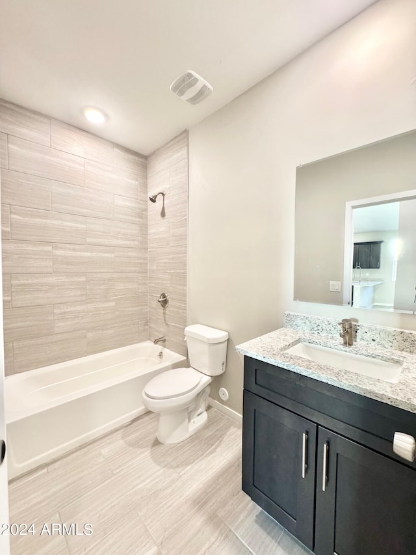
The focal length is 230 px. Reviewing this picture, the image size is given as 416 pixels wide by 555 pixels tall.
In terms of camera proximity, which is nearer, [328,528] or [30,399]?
[328,528]

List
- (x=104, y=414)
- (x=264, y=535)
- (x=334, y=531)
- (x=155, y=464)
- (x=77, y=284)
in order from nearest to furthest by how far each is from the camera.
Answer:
(x=334, y=531) → (x=264, y=535) → (x=155, y=464) → (x=104, y=414) → (x=77, y=284)

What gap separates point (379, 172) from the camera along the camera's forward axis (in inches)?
50.4

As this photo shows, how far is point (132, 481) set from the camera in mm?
1463

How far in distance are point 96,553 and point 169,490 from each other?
0.43 meters

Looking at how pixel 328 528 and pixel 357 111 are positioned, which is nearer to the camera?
pixel 328 528

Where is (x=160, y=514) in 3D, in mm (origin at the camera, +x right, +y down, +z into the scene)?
(-260, 1289, 1273)

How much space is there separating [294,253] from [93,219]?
2.04 meters

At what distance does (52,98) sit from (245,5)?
1610 millimetres

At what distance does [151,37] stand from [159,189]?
54.2 inches

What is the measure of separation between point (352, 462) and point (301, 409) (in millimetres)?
231

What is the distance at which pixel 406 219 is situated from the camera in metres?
1.21

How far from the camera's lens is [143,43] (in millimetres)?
1460

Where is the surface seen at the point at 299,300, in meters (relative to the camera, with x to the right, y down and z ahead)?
(0.62, 0.16, 1.58)

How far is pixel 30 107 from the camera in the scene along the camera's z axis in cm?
201

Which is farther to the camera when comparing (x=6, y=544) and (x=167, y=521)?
(x=167, y=521)

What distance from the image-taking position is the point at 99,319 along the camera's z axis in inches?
99.7

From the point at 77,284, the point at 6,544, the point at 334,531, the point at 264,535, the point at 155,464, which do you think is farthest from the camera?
the point at 77,284

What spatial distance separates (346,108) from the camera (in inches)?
53.7

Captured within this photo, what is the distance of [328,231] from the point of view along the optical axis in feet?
4.83

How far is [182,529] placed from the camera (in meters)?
1.20

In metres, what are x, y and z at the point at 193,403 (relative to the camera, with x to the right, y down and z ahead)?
(-0.12, 1.05, 1.95)

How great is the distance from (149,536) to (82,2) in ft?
9.15
